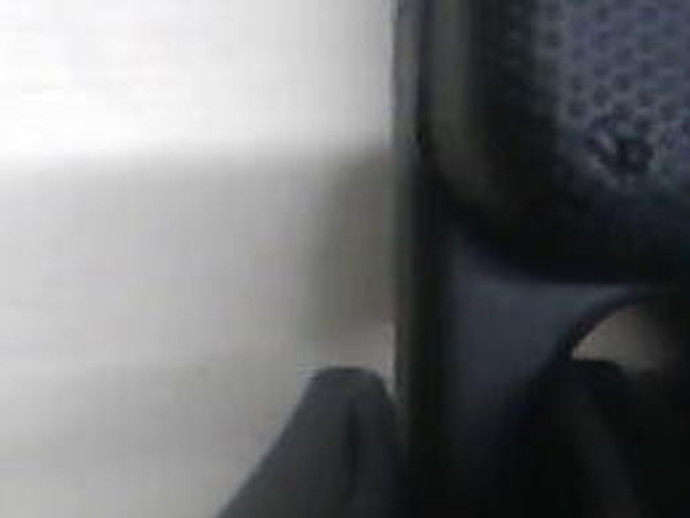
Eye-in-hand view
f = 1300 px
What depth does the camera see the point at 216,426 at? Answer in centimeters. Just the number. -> 15.9
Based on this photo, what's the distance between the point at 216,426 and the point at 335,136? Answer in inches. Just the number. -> 1.5
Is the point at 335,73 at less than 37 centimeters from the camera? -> yes
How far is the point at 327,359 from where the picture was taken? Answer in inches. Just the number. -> 6.3
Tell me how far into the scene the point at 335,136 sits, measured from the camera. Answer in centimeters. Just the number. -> 16.1
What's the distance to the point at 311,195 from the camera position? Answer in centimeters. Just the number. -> 16.0
